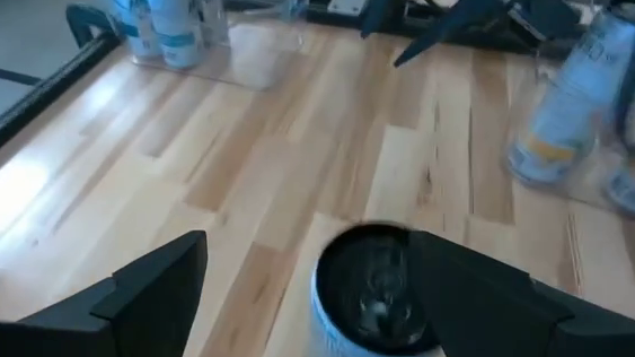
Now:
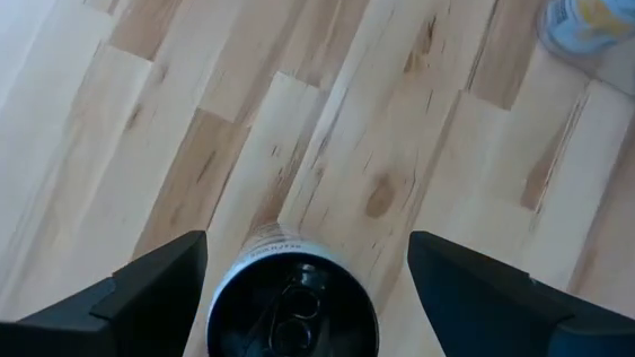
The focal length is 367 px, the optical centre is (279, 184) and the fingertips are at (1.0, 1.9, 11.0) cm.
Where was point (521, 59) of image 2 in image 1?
[505, 191]
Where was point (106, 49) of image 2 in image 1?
[180, 205]
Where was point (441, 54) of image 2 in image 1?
[442, 193]
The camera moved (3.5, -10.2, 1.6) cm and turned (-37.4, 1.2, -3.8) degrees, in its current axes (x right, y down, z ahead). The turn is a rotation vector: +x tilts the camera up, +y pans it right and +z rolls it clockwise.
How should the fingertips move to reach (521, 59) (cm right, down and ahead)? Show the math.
Same point in image 1: (505, 191)
Lens distortion: small
With the camera's turn undone = (505, 191) rotated by (37.4, -1.2, 3.8) degrees = (550, -63)
Shift in y = -63 − 59 = -122 px
Pixels from centre = -63 − 184 = -247 px
Depth = (focal length × move down − pixels from centre × move ahead) / shift = (367 × (-10.2) − (-247) × 1.6) / (-122) = (-3743.4 − (-395.2)) / (-122) = -3348.2 / (-122) = 27.4 cm
Right of the camera ≈ 18.3 cm
Down from the camera ≈ -9.5 cm
From the fingertips = (right, down, depth) − fingertips = (18.3, -9.5, 27.4) − (1.0, 1.9, 11.0) = (17.3, -11.4, 16.4) cm
Between the fingers? no
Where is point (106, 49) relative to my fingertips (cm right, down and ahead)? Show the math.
Same point in image 1: (180, 205)
Lens distortion: small
With the camera's turn undone = (180, 205) rotated by (37.4, -1.2, 3.8) degrees = (157, -75)
Shift in y = -75 − 49 = -124 px
Pixels from centre = -75 − 184 = -259 px
Depth = (focal length × move down − pixels from centre × move ahead) / shift = (367 × (-10.2) − (-259) × 1.6) / (-124) = (-3743.4 − (-414.4)) / (-124) = -3329 / (-124) = 26.8 cm
Right of the camera ≈ -12.9 cm
Down from the camera ≈ -10.0 cm
From the fingertips = (right, down, depth) − fingertips = (-12.9, -10.0, 26.8) − (1.0, 1.9, 11.0) = (-13.9, -11.9, 15.8) cm
Between the fingers? no
